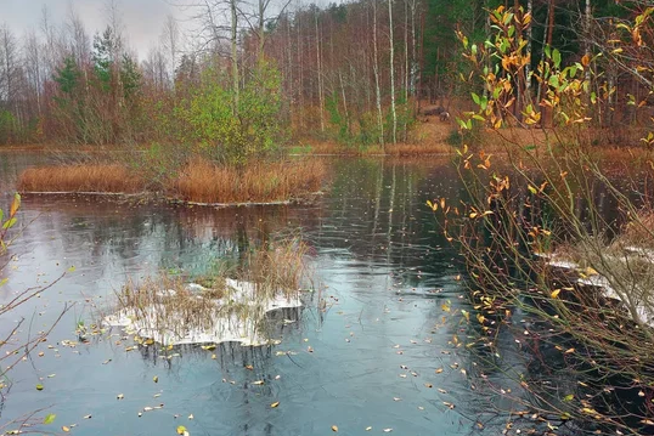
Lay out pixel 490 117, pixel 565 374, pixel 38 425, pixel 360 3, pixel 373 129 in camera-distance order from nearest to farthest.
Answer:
pixel 490 117
pixel 38 425
pixel 565 374
pixel 373 129
pixel 360 3

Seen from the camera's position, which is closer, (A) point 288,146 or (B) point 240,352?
(B) point 240,352

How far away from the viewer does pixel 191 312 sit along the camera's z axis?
7.17 meters

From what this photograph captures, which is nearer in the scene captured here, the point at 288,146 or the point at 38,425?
the point at 38,425

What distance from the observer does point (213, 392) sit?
5.60m

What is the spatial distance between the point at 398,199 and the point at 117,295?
38.9 ft

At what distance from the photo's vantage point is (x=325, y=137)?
4025cm

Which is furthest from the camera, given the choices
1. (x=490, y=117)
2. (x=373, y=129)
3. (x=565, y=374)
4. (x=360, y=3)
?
(x=360, y=3)

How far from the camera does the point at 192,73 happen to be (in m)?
19.6

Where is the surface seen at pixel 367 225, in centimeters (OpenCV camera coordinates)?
(104, 19, 1419)

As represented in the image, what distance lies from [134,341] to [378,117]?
102 ft

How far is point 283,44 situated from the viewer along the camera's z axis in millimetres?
50557

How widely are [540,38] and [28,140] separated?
1779 inches

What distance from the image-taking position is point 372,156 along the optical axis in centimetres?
3602

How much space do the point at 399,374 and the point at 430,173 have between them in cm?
2069

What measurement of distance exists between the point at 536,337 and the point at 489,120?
13.0ft

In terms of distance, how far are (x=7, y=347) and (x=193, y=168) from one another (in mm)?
11213

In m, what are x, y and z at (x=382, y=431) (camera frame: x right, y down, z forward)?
(0.50, 1.92, 4.99)

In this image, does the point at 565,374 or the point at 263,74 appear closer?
the point at 565,374

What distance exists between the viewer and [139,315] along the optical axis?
7361mm

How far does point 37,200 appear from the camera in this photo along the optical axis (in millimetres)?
18857

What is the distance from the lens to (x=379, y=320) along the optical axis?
752cm

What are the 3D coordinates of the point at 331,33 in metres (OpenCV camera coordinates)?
(0.40, -17.90, 53.72)
